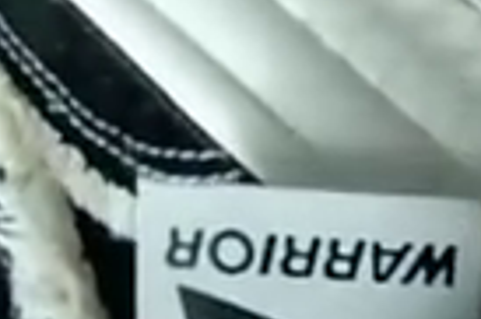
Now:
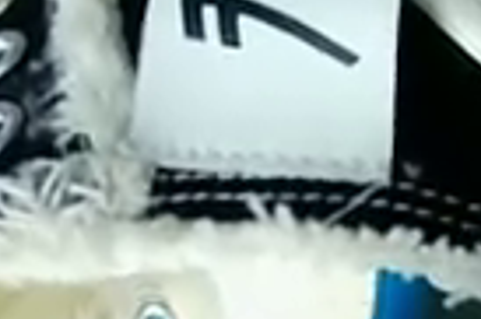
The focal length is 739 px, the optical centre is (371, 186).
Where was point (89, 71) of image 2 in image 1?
out of view
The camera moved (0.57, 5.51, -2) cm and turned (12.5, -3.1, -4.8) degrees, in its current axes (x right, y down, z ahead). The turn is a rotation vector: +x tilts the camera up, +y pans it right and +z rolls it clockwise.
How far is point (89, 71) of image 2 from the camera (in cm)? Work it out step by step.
Same point in image 1: out of view, so can't triangulate
Estimated depth ≈ 10.0 cm
